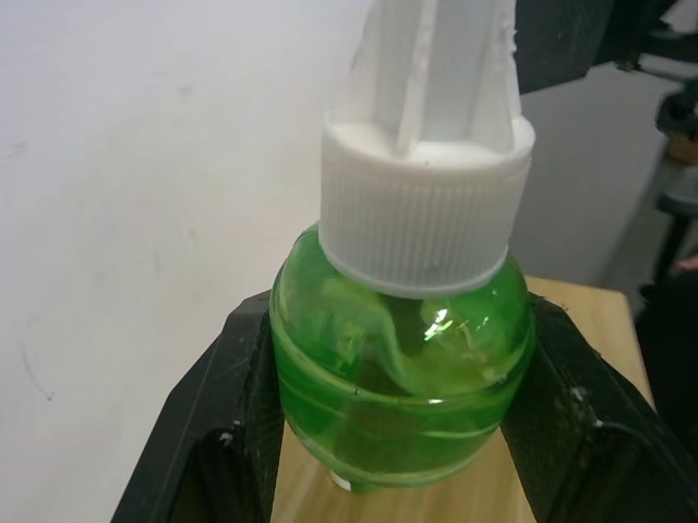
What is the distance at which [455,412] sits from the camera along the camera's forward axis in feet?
0.207

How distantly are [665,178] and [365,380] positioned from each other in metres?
0.925

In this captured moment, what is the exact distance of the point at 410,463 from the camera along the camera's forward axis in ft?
0.226

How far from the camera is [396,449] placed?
0.066 meters

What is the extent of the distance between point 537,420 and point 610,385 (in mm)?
12

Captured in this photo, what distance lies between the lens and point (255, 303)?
0.076 metres

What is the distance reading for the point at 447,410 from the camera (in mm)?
63

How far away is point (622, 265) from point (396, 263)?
95.7cm

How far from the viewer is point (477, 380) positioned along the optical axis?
63mm

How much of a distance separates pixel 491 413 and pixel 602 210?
2.894ft

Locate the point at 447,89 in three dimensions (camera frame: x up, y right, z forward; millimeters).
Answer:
(22, 13, 57)

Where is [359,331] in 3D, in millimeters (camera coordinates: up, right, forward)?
(-10, 2, 61)

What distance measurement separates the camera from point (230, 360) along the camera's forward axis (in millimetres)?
65

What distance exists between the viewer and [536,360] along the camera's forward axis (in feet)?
0.225

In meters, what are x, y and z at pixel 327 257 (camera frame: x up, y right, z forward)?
(0.000, -0.003, 0.063)

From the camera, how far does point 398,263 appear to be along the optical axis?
57mm

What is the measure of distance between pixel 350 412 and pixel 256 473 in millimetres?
16
